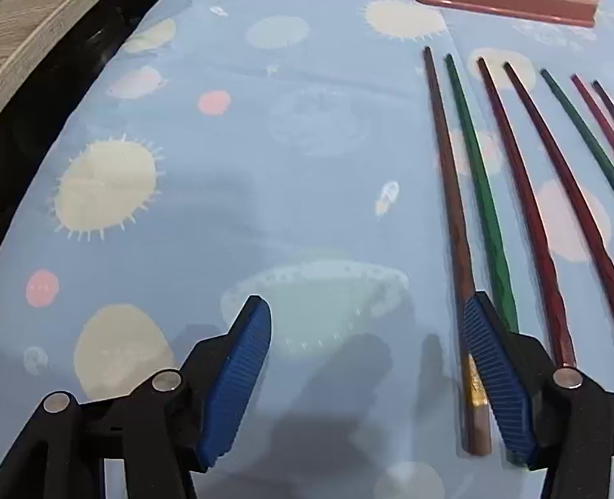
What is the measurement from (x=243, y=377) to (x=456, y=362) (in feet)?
0.28

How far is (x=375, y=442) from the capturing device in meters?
0.13

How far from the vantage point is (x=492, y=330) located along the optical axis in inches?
3.80

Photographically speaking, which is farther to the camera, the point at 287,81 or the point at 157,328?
the point at 287,81

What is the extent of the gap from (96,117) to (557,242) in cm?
27.2

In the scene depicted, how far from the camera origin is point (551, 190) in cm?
17.9

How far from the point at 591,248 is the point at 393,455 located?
0.439ft

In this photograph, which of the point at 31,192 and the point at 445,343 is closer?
the point at 445,343

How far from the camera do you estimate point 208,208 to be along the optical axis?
7.28 inches

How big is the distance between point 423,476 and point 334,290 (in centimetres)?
8.2

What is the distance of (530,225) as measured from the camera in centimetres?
17.0

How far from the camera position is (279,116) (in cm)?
21.2

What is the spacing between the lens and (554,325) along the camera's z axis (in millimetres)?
145

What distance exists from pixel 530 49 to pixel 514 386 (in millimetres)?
273

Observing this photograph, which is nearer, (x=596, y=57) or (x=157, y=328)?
(x=157, y=328)

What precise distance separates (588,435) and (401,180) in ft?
0.49

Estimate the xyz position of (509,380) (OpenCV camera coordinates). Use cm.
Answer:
(4.5, 3.2, 8.1)

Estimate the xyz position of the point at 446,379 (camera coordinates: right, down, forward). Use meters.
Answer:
(0.051, 0.051, 0.142)

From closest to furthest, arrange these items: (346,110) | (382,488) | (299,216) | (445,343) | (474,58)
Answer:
(382,488) → (445,343) → (299,216) → (346,110) → (474,58)

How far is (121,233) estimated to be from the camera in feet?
0.59

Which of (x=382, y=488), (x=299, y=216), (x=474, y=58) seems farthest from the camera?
(x=474, y=58)

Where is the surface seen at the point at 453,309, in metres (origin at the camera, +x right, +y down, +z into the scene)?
(0.059, 0.025, 0.156)

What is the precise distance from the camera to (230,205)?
0.18 metres
